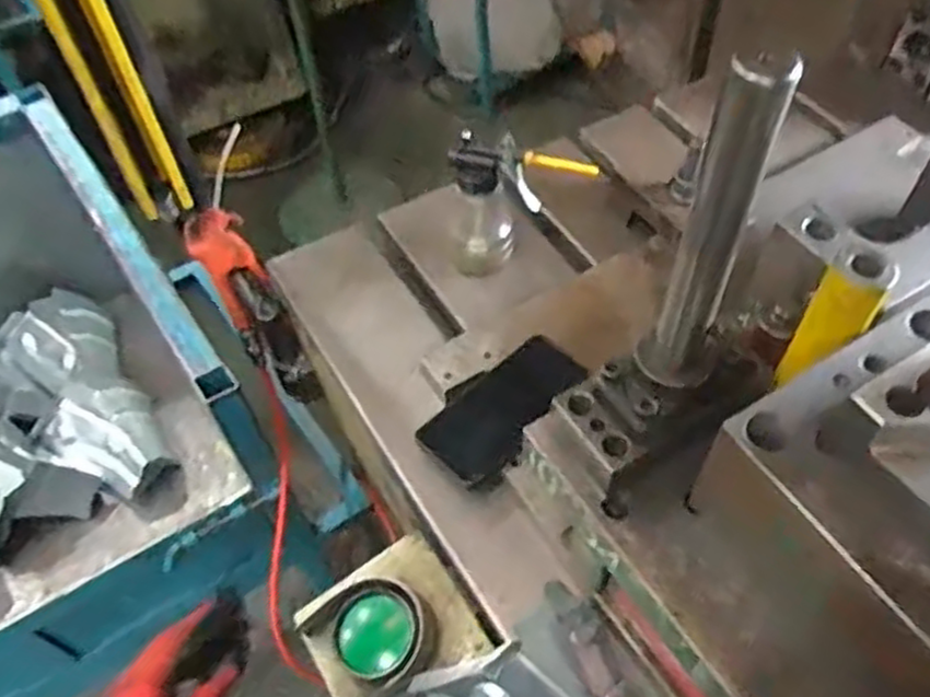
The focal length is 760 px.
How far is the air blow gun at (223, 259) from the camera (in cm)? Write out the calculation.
Endpoints: (194, 214), (248, 329)
Real span ≈ 14.7 cm
Apparent span = √((248 − 194)² + (329 − 214)²) = 127 px
Distance from the camera = focal length × real span / apparent span = 760 × 14.7 / 127 = 88.0 cm
